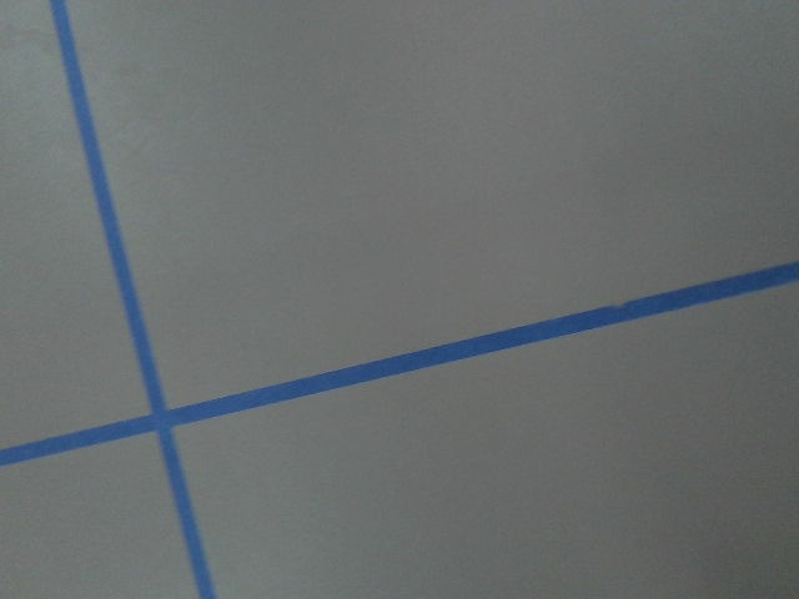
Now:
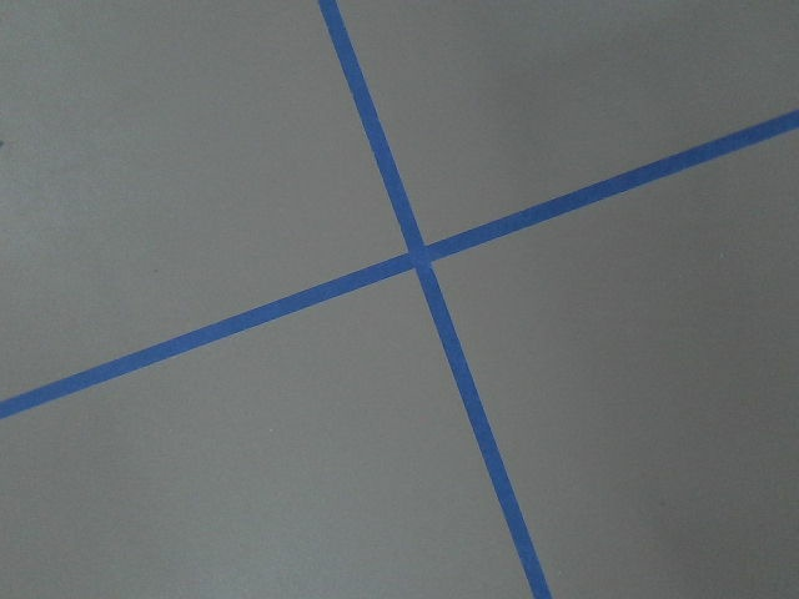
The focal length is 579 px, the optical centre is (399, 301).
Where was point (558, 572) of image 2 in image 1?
out of view
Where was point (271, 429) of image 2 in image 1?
out of view
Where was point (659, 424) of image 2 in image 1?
out of view
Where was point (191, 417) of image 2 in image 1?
out of view
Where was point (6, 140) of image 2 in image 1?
out of view
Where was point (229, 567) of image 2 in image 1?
out of view
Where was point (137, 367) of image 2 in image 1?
out of view
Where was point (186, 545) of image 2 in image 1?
out of view
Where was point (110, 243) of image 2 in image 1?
out of view
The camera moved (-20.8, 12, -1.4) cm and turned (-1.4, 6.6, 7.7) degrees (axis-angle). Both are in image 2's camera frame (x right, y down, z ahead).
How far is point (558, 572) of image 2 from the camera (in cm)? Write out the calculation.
In image 1: out of view, so can't triangulate
Depth by eye ~ 34.3 cm
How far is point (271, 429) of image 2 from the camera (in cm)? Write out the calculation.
In image 1: out of view, so can't triangulate
Depth by eye ~ 34.6 cm
